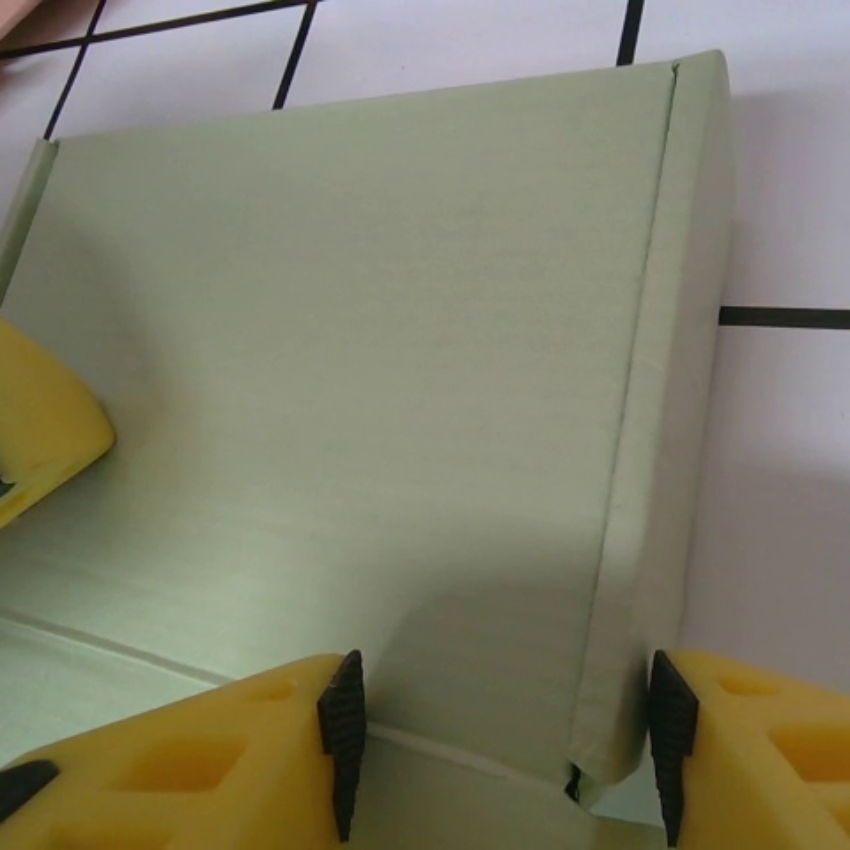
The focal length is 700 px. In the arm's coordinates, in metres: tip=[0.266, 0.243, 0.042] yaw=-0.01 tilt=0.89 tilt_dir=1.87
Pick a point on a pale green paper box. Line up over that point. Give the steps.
Pale green paper box: at (333, 355)
Going straight down, the gripper lands at: (507, 690)
Offset right in the image ≈ -0.026 m
Offset up in the image ≈ 0.052 m
Image right, in the arm's axes = (cos(yaw), sin(yaw)) = (cos(-0.01), sin(-0.01)) = (1.000, -0.010)
Image up, in the arm's axes = (-sin(yaw), cos(yaw)) = (0.010, 1.000)
Move = offset right * image right + offset up * image up = -0.026 * (1.000, -0.010) + 0.052 * (0.010, 1.000) = (-0.025, 0.052) m
New position = tip + move = (0.266, 0.243) + (-0.025, 0.052) = (0.241, 0.295) m
Distance to move = sqrt((-0.025)^2 + 0.052^2) = 0.058 m
Already lined up (within 0.02 m)? 0.058 >= 0.02, so no
